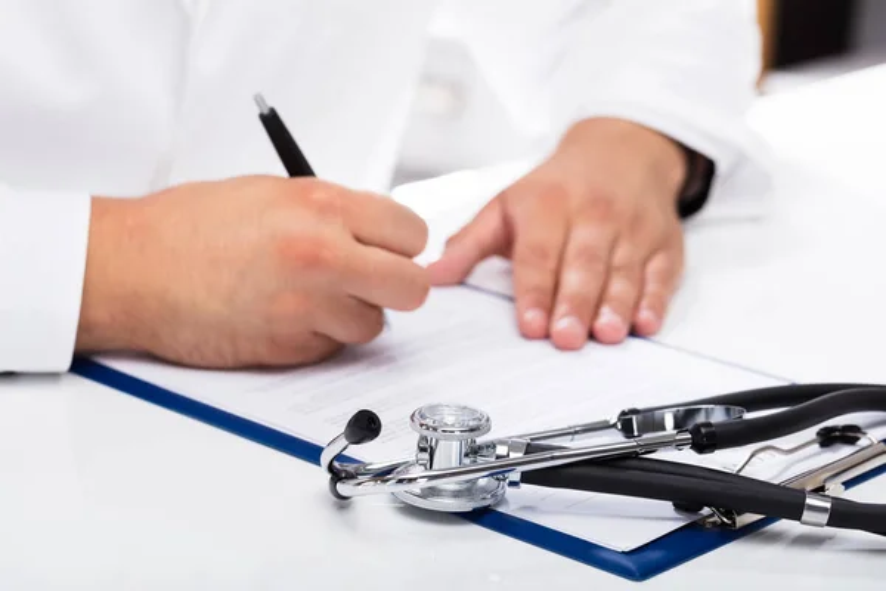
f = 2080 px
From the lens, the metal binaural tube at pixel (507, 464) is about 66.1cm away.
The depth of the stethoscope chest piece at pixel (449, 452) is 66.9cm.
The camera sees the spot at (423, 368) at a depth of 80.0cm.
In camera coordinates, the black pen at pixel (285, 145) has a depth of 84.9cm.
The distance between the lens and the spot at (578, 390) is 78.4cm.
